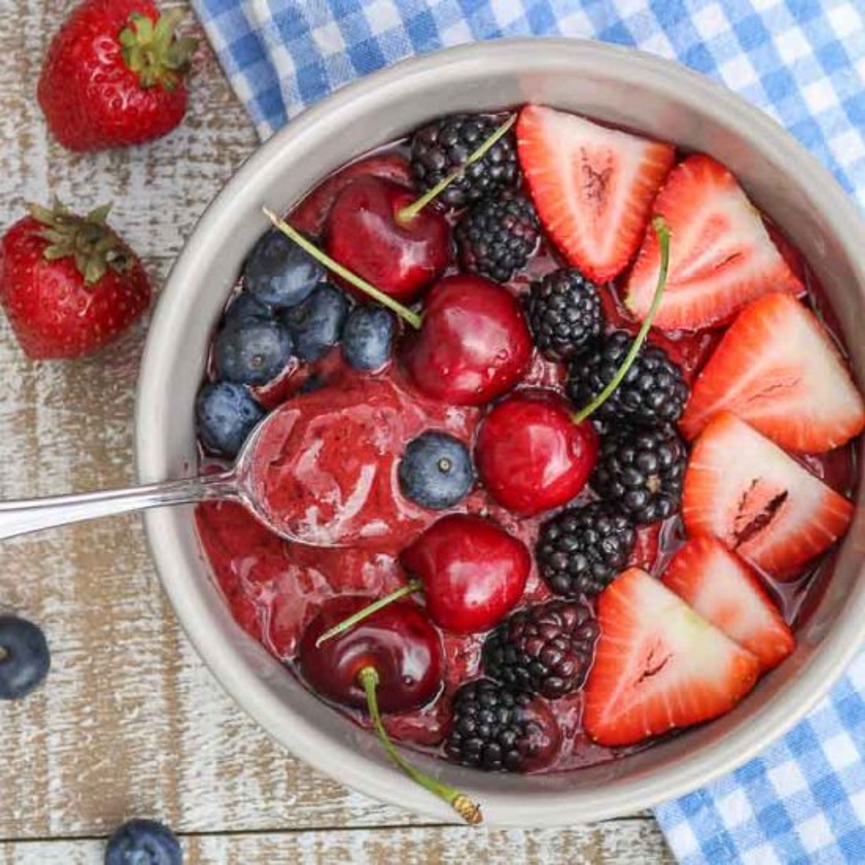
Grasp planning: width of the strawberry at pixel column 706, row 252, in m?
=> 0.032 m.
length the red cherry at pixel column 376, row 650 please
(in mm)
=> 27 mm.
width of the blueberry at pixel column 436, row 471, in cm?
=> 1.4 cm.
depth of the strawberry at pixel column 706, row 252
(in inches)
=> 16.9 in.
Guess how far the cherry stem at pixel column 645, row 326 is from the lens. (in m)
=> 0.407 m.
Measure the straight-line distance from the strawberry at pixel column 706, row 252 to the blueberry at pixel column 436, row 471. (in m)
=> 0.069 m.
